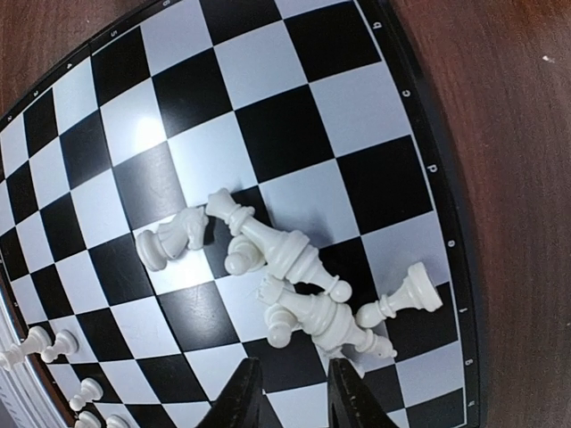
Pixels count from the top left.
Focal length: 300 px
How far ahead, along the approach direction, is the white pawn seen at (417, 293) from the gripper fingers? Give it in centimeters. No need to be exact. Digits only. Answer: 2
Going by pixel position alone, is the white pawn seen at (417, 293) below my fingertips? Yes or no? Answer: No
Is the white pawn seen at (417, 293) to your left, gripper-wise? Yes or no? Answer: No
